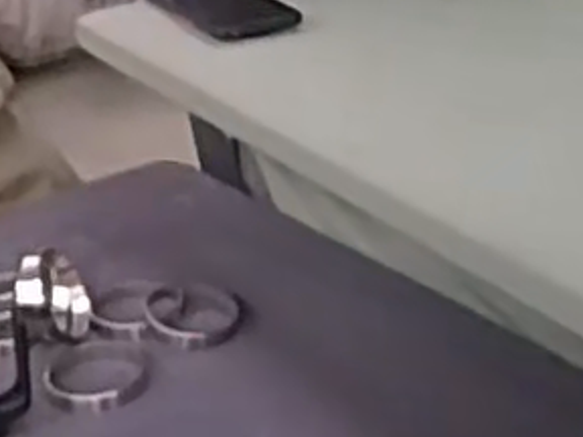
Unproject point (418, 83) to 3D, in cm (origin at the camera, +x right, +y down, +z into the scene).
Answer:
(8.6, -9.2, 84.7)

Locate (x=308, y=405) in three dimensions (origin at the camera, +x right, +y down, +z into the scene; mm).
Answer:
(12, 125, 840)

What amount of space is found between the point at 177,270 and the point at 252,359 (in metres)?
0.15

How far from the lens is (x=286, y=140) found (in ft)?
2.67

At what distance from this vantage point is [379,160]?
0.77m

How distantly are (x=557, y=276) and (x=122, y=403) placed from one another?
0.37 m

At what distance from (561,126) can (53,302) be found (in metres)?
0.41

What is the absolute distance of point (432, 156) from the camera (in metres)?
0.76

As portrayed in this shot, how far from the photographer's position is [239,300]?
3.129 feet

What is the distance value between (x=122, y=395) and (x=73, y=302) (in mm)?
115

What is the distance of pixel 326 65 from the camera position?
889mm

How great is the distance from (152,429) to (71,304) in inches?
6.21

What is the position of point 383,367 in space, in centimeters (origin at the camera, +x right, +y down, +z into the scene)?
(6.2, 10.1, 84.4)

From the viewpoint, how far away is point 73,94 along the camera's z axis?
2601mm

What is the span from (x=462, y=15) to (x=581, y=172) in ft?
0.97

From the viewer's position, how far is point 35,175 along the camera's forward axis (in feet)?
3.97

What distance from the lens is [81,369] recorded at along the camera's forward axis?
2.951ft

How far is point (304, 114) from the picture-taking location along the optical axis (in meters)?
0.83
